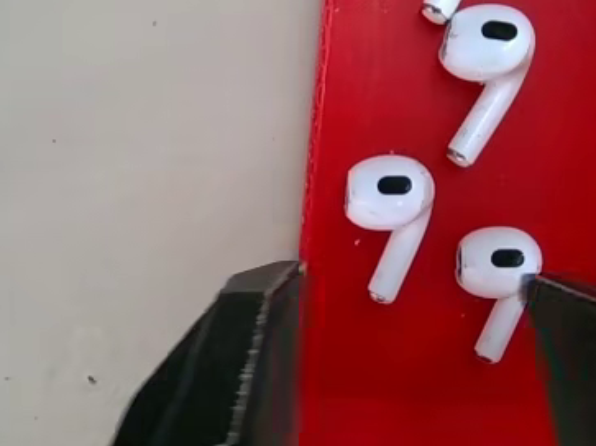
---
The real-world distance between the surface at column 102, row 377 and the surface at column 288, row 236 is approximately 2.0 inches.
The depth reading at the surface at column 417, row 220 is 5.1 inches.
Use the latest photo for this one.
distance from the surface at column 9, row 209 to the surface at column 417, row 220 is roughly 3.3 inches
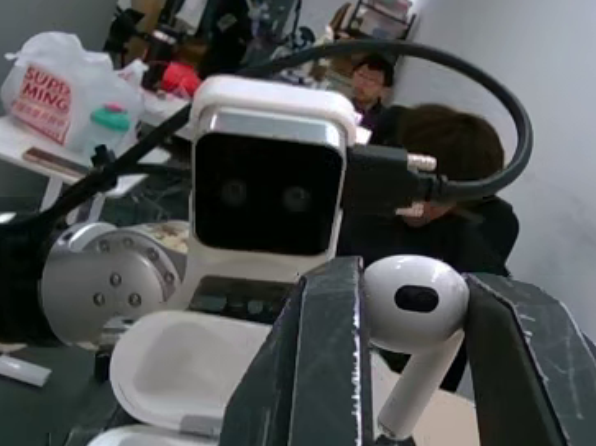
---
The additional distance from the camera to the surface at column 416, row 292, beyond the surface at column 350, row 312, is 0.9 inches.
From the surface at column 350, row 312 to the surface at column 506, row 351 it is 0.7 inches.
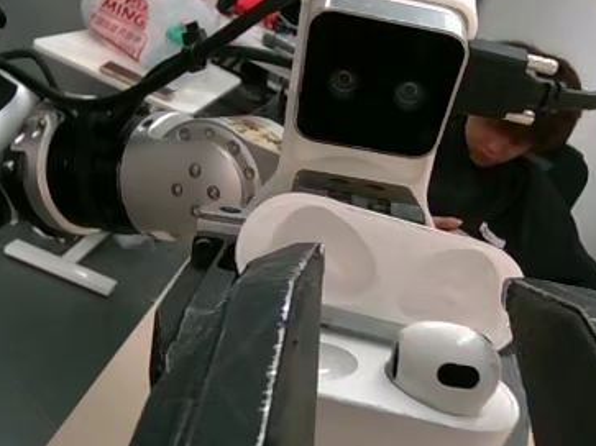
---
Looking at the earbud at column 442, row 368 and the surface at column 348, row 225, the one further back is the surface at column 348, row 225.
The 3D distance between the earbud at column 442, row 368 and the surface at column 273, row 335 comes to 2.0 inches.
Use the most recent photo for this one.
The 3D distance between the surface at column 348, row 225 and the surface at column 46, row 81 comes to 9.6 inches.
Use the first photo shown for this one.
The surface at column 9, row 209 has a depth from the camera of 5.5 inches.
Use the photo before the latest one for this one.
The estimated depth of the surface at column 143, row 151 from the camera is 10.3 inches.
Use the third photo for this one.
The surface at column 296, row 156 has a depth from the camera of 7.5 inches.
